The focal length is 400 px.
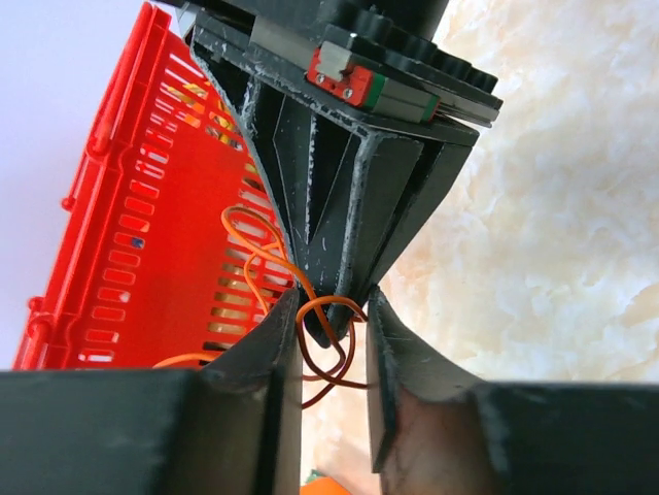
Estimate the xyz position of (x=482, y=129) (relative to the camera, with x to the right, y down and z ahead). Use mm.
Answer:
(121, -98, 329)

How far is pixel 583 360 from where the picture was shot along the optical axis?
0.751 feet

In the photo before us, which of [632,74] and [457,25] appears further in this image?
[457,25]

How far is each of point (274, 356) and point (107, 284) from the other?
11.46 inches

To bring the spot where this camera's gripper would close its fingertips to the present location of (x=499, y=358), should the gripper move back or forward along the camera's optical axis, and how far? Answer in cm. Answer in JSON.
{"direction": "forward", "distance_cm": 11.8}

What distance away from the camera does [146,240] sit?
0.35m

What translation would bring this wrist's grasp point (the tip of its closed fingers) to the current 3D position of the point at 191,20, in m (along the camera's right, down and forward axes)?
(-0.063, -0.117, 0.023)

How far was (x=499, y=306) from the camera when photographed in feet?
0.91

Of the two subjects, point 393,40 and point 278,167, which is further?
point 278,167

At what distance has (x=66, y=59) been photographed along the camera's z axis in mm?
593

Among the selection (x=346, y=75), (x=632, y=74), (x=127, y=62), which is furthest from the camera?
(x=127, y=62)

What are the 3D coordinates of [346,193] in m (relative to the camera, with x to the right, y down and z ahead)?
(0.004, -0.017, 0.125)

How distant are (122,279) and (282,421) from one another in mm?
303

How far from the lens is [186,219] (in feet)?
1.22

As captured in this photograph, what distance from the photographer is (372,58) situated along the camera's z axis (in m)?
0.09

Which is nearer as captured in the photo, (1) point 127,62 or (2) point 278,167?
(2) point 278,167

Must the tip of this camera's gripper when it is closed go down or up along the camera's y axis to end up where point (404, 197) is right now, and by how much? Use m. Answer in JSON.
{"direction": "up", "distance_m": 0.035}

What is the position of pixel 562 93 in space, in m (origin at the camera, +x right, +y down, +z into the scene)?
(0.161, -0.110, 0.282)

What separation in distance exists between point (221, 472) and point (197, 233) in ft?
1.15

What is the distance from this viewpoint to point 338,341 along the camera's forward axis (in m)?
0.14

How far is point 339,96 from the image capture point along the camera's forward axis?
0.09 metres

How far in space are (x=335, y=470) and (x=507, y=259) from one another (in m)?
0.24

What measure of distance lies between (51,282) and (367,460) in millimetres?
283

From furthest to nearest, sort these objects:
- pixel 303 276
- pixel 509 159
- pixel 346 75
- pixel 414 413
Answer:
pixel 509 159 → pixel 303 276 → pixel 346 75 → pixel 414 413

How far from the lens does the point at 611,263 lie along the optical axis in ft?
0.76

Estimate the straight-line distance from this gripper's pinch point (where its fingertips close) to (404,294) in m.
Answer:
0.21
